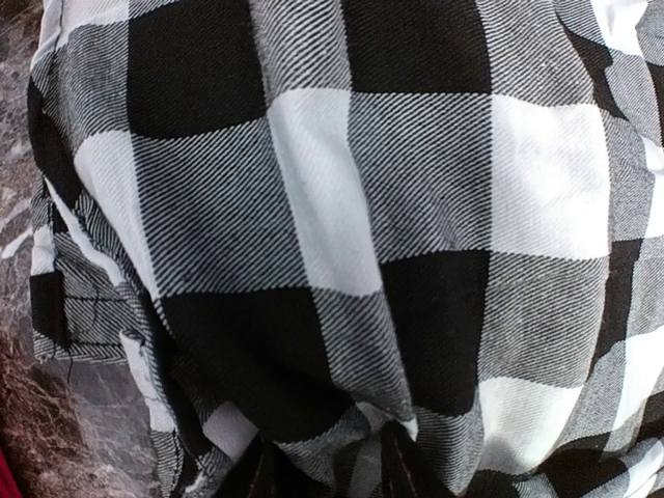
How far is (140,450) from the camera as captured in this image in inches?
3.59

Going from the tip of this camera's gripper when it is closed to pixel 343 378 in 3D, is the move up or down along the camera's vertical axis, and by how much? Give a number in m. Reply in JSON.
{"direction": "up", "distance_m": 0.019}

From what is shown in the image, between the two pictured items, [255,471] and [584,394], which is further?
[584,394]

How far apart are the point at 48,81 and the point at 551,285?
17.4 centimetres

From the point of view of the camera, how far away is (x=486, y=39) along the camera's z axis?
0.278 ft

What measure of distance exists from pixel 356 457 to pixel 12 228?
129 mm

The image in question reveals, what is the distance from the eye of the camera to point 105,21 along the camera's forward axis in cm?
8.0

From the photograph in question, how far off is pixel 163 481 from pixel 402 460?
77 mm

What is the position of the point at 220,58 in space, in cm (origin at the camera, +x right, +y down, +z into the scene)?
(-2.7, -5.0, 8.1)

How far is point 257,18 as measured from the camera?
8.0 cm

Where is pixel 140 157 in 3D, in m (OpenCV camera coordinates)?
(-0.047, -0.024, 0.082)

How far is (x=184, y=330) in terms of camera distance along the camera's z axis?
8.5 centimetres

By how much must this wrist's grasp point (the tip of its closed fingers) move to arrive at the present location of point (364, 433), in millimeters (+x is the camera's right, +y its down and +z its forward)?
(10, 0, 3)

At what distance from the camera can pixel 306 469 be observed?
0.089 m

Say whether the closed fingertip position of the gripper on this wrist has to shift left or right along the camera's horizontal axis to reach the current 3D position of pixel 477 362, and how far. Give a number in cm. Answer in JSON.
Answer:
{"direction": "right", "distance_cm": 4.3}

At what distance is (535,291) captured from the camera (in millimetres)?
92

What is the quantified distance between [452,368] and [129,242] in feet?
0.308

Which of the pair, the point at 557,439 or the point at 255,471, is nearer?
the point at 255,471

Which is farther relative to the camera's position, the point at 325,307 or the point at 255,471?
the point at 325,307

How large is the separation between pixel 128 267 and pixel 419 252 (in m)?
0.079

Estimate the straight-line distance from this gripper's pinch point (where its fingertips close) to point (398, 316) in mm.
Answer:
40

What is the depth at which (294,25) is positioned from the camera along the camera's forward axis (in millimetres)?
79

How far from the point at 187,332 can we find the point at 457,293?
0.239 ft

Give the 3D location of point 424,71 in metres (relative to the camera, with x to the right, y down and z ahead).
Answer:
(0.028, -0.048, 0.085)

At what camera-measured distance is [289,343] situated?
9.1cm
